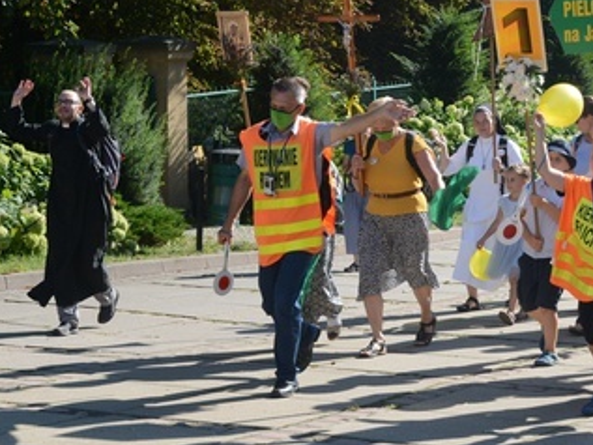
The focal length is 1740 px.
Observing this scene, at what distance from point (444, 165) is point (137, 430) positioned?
5781mm

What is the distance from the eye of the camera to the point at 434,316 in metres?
13.4

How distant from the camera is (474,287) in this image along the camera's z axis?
1410 centimetres

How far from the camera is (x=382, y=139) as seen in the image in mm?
12137

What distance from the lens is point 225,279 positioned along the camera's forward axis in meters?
10.8

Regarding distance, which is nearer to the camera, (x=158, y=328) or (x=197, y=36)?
(x=158, y=328)

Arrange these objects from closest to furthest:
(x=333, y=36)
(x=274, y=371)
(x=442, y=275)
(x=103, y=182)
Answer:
(x=274, y=371) → (x=103, y=182) → (x=442, y=275) → (x=333, y=36)

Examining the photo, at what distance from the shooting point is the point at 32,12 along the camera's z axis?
19815mm

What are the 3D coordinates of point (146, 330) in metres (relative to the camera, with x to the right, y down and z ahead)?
(-1.12, 0.81, 13.13)

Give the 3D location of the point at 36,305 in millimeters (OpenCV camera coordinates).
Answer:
(-2156, 689, 14540)

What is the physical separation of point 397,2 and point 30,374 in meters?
27.1

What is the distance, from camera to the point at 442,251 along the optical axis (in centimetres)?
2086

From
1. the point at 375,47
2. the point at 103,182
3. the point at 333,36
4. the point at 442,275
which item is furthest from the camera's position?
the point at 375,47

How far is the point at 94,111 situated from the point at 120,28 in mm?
11402

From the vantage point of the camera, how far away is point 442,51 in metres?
29.0

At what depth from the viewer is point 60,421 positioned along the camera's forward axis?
922 centimetres

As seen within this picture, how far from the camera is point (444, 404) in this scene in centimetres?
980

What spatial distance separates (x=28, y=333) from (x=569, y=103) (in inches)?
183

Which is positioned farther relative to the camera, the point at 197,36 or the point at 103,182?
the point at 197,36

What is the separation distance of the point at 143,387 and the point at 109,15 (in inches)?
573

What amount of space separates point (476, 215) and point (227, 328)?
2091 mm

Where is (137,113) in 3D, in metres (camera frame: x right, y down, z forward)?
(-1.87, -1.29, 20.54)
